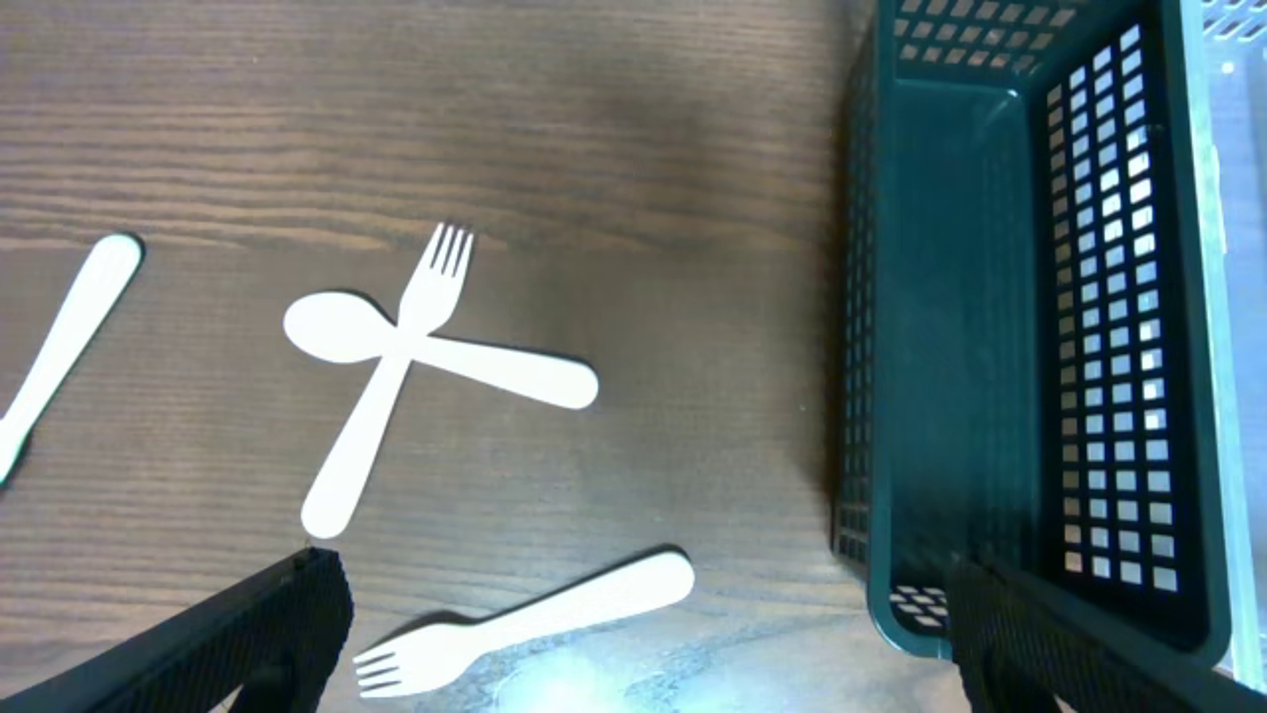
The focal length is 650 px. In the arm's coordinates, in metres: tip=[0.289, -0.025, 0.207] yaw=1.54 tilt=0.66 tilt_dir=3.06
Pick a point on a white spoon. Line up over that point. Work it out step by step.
White spoon: pixel (341, 329)
Where the gripper would land: (616, 521)
Offset right in the image ~ -0.139 m
Offset up in the image ~ 0.092 m
Image right, in the arm's axes = (cos(yaw), sin(yaw)) = (cos(1.54), sin(1.54)) = (0.031, 1.000)
Image up, in the arm's axes = (-sin(yaw), cos(yaw)) = (-1.000, 0.031)
Move = offset right * image right + offset up * image up = -0.139 * (0.031, 1.000) + 0.092 * (-1.000, 0.031) = (-0.096, -0.136) m
Goal = tip + move = (0.289, -0.025) + (-0.096, -0.136) = (0.193, -0.161) m
Distance to move = sqrt((-0.096)**2 + (-0.136)**2) = 0.166 m
Lined up to begin with (within 0.02 m)? 0.166 >= 0.02, so no
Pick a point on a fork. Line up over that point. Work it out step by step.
Fork: pixel (428, 304)
Where the gripper would land: (616, 521)
Offset right in the image ~ -0.096 m
Offset up in the image ~ 0.106 m
Image right, in the arm's axes = (cos(yaw), sin(yaw)) = (cos(1.54), sin(1.54)) = (0.031, 1.000)
Image up, in the arm's axes = (-sin(yaw), cos(yaw)) = (-1.000, 0.031)
Move = offset right * image right + offset up * image up = -0.096 * (0.031, 1.000) + 0.106 * (-1.000, 0.031) = (-0.109, -0.093) m
Goal = tip + move = (0.289, -0.025) + (-0.109, -0.093) = (0.180, -0.118) m
Distance to move = sqrt((-0.109)**2 + (-0.093)**2) = 0.143 m
Lined up to begin with (within 0.02 m)? 0.143 >= 0.02, so no
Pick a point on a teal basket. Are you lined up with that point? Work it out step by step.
Teal basket: pixel (1032, 458)
Where the gripper would land: (616, 521)
Offset right in the image ~ 0.207 m
Offset up in the image ~ 0.031 m
Image right, in the arm's axes = (cos(yaw), sin(yaw)) = (cos(1.54), sin(1.54)) = (0.031, 1.000)
Image up, in the arm's axes = (-sin(yaw), cos(yaw)) = (-1.000, 0.031)
Move = offset right * image right + offset up * image up = 0.207 * (0.031, 1.000) + 0.031 * (-1.000, 0.031) = (-0.025, 0.208) m
Goal = tip + move = (0.289, -0.025) + (-0.025, 0.208) = (0.264, 0.183) m
Distance to move = sqrt((-0.025)**2 + 0.208**2) = 0.209 m
Lined up (within 0.02 m)? 0.209 >= 0.02, so no
